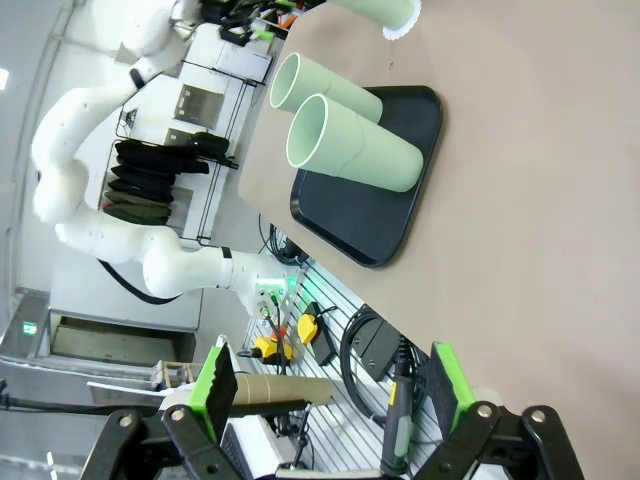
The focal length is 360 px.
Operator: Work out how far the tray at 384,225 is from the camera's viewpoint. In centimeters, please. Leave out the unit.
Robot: 47.7
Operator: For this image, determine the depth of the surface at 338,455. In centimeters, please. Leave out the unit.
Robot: 63.4
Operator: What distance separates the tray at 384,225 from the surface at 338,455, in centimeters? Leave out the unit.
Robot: 46.2
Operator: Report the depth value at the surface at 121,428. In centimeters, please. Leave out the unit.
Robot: 8.3
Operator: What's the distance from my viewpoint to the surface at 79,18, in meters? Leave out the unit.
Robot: 2.185
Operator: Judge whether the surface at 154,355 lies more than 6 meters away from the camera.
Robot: no
